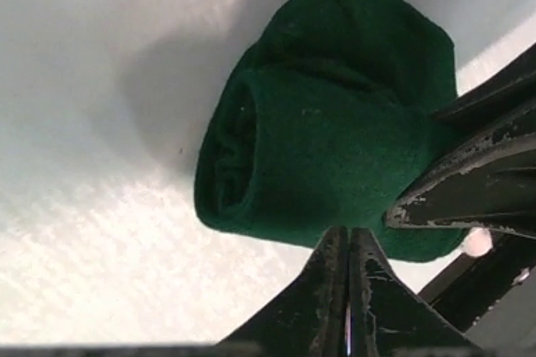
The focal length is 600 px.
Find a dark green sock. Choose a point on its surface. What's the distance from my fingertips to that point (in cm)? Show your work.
Where the fingertips would meet: pixel (348, 238), depth ≈ 14.9 cm
Dark green sock: pixel (324, 137), depth ≈ 14.7 cm
Ahead = object depth - fingertip depth = 14.7 - 14.9 = -0.2 cm
Right of the fingertips ≈ -0.6 cm
Down from the fingertips ≈ -2.5 cm
Distance = √(ahead² + right² + down²) = √((-0.2)² + (-0.6)² + (-2.5)²) = 2.6 cm
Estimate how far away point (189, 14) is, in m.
0.15
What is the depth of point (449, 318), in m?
0.27
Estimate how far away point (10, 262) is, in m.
0.15
